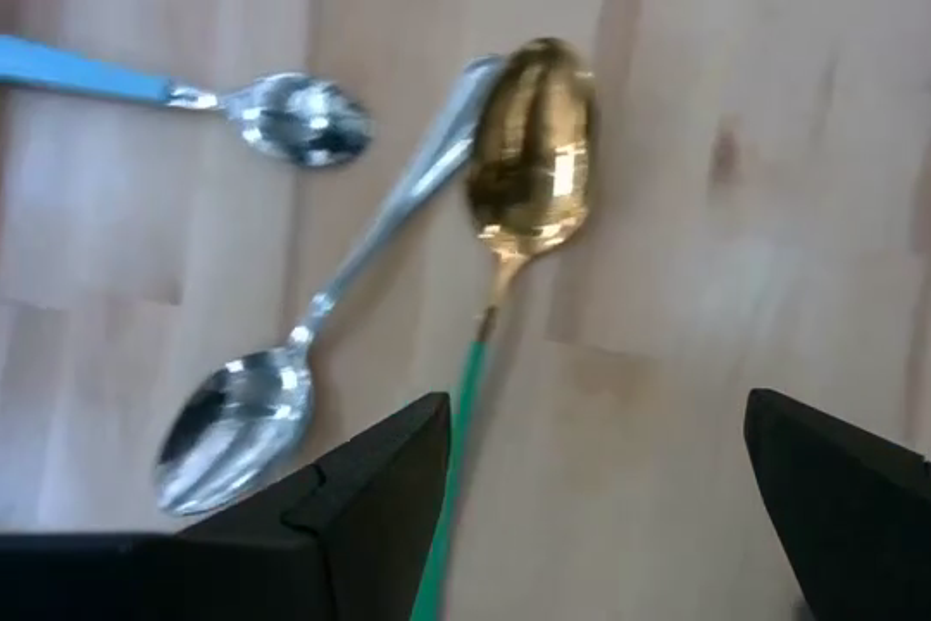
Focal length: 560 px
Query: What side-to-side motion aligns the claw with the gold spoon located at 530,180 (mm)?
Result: Left 16 mm
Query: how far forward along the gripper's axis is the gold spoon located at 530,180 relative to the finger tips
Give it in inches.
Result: 3.0 in
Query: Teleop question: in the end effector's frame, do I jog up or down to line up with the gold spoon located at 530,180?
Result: Up
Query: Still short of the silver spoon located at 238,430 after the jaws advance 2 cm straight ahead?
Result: Yes
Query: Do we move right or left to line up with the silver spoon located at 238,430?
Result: Left
